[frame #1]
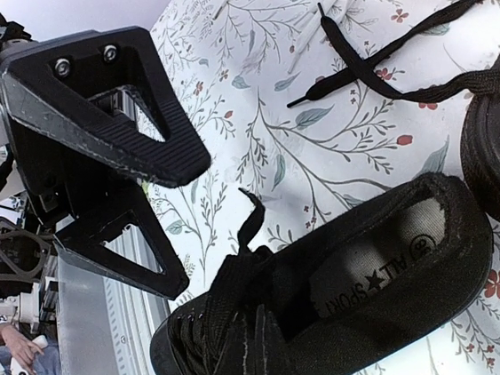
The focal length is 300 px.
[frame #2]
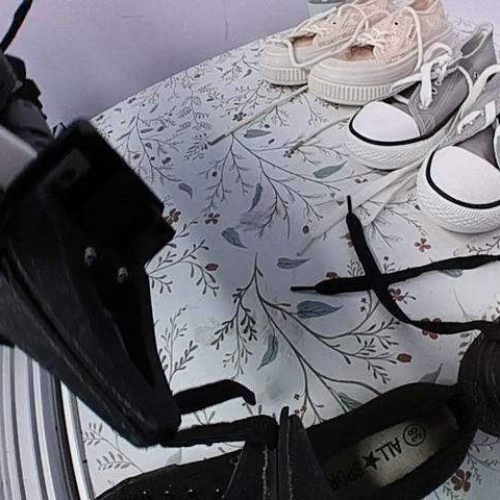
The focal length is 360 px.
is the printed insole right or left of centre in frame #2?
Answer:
Right
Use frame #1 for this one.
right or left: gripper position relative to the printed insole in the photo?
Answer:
Left
